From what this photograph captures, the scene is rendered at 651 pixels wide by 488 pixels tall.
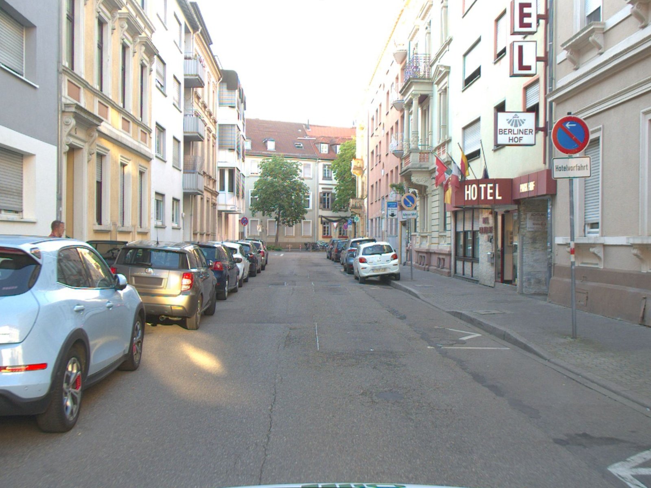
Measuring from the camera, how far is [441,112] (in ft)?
94.6

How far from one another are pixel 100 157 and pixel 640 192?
14527 millimetres

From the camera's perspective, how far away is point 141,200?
80.6ft

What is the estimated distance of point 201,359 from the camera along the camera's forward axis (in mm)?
8596

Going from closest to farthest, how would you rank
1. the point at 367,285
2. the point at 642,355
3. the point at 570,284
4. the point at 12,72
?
the point at 642,355, the point at 12,72, the point at 570,284, the point at 367,285

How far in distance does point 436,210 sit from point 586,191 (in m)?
15.3

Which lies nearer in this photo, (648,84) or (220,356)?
(220,356)

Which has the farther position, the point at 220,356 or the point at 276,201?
the point at 276,201

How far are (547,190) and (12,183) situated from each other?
39.8ft

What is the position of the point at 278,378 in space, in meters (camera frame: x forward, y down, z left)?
(7.34, 1.43, 0.53)

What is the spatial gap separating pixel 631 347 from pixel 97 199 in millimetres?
14325

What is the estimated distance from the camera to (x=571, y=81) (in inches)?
571

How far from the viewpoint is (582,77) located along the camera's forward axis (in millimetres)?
13952

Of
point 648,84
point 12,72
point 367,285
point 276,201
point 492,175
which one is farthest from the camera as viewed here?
point 276,201

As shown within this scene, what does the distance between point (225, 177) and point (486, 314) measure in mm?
34850

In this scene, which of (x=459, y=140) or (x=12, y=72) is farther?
(x=459, y=140)

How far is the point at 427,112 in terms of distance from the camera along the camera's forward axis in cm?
3257

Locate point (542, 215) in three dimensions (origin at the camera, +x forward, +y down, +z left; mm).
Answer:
(18518, -762, -6089)

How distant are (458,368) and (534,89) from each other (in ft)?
38.3

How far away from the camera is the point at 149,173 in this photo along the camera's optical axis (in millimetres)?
24945

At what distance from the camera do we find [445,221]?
1148 inches

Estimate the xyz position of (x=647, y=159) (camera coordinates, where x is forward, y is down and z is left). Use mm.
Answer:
(11794, -1441, -5751)

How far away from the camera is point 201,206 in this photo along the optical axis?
37.9 metres
